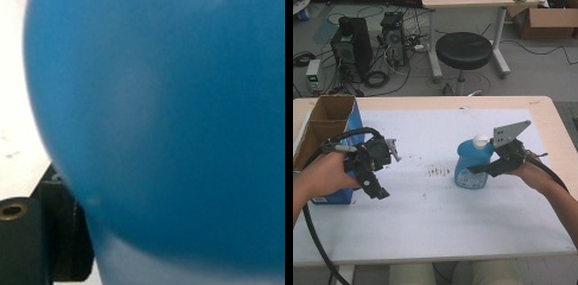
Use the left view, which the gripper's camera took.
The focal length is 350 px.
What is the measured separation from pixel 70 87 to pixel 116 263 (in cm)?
3.8

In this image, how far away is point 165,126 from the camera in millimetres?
51

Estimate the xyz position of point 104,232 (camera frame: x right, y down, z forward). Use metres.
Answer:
(-0.007, 0.016, 0.063)

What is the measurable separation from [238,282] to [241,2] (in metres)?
0.05

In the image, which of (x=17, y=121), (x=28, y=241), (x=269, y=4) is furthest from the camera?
(x=17, y=121)

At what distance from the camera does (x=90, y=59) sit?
0.05 meters

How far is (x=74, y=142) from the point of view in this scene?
0.187 ft

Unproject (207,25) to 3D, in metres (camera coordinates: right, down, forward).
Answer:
(0.009, -0.016, 0.046)

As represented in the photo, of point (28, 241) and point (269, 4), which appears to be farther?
point (28, 241)

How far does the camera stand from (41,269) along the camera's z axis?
2.49 inches

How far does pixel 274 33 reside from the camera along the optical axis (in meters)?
0.05

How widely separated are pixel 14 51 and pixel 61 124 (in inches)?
9.24

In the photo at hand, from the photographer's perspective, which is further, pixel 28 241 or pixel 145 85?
pixel 28 241

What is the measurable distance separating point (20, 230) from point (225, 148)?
4.7cm

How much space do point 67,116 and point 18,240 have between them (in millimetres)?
30

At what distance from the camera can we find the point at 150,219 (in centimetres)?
5.6

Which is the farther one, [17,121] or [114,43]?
[17,121]

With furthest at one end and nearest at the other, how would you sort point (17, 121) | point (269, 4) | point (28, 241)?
point (17, 121) → point (28, 241) → point (269, 4)

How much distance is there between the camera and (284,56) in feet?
0.15

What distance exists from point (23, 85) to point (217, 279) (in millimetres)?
218

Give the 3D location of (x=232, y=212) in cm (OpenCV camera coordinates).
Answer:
(1.4, 1.1, 5.3)

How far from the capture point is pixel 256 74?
47 mm

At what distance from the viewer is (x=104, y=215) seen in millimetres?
59
